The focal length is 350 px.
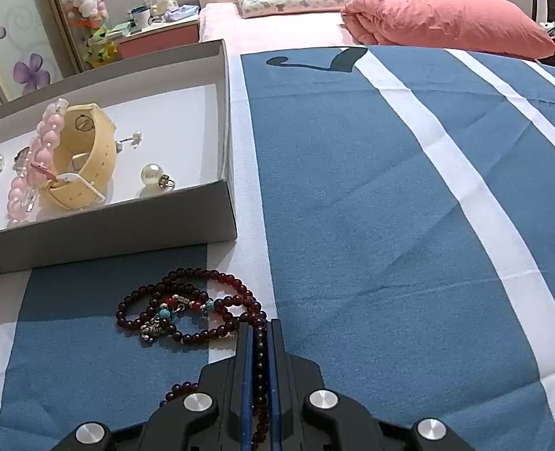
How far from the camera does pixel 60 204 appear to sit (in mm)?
174

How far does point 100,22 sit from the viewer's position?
5.193 ft

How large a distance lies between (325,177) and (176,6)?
2.009 metres

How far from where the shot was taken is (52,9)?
4.869 ft

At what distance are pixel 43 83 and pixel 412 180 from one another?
6.623ft

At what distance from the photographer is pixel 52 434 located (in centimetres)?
9.9

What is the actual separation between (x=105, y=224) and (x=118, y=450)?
100 mm

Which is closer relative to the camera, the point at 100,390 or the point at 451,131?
the point at 100,390

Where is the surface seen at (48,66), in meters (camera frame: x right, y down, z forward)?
(-1.280, -0.932, 1.524)

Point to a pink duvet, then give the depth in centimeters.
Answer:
(446, 20), 85.0 centimeters

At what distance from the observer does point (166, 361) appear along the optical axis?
0.399ft

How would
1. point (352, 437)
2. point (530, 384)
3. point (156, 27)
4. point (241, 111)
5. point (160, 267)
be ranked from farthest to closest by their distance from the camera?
1. point (156, 27)
2. point (241, 111)
3. point (160, 267)
4. point (530, 384)
5. point (352, 437)

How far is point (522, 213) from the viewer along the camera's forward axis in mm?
159

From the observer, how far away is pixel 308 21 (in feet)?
4.424

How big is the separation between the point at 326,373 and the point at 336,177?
106 mm

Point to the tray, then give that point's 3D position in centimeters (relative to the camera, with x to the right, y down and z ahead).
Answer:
[56, 247], at (-10.6, 0.9, 14.4)

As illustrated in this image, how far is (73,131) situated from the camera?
0.661 ft

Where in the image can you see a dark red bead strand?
(198, 308)

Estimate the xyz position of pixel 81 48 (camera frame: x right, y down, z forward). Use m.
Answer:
(-1.174, -1.107, 1.691)

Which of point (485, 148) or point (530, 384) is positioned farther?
point (485, 148)
